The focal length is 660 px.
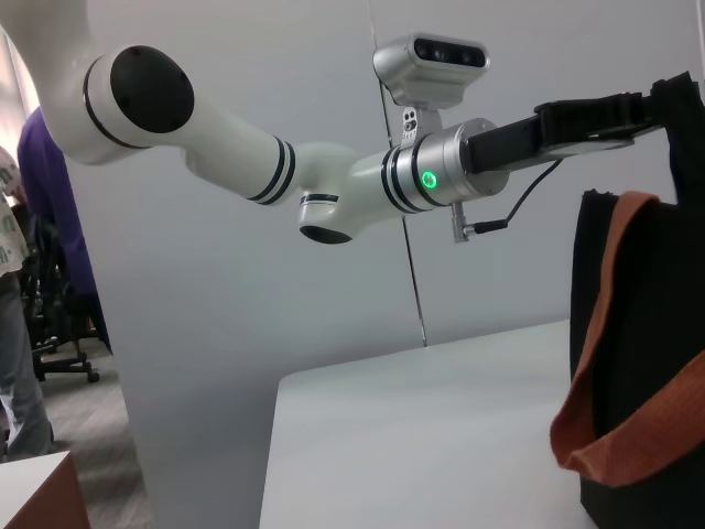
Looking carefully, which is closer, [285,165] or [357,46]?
[285,165]

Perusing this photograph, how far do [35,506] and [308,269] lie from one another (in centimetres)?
73.8

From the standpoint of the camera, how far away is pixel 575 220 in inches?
34.44

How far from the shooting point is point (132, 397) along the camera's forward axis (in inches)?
34.81

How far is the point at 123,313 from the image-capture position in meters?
0.869

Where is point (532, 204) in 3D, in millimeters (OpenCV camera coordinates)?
(225, -81, 870)

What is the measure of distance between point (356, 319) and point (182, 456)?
11.69 inches

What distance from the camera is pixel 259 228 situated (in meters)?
0.863

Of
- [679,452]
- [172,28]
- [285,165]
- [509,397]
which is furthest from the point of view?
[172,28]

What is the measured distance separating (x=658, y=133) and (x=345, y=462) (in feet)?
1.970

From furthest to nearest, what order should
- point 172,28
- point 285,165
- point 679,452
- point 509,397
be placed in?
point 172,28
point 509,397
point 285,165
point 679,452

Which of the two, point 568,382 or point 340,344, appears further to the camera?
point 340,344

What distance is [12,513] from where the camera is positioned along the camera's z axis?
1.133m

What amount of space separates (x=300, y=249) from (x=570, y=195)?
0.358 metres

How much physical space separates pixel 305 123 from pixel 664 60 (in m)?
0.461

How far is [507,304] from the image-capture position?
34.86 inches

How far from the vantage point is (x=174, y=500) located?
35.62 inches

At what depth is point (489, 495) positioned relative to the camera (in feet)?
1.529

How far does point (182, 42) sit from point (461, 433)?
1.878ft

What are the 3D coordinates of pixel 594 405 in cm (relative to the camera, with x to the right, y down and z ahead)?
(11.2, 6.6, 32.0)

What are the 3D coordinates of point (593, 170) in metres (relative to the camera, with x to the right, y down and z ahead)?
(0.301, -0.124, 0.867)

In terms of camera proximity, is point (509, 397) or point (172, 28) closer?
point (509, 397)

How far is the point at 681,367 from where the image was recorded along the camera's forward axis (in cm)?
26.9
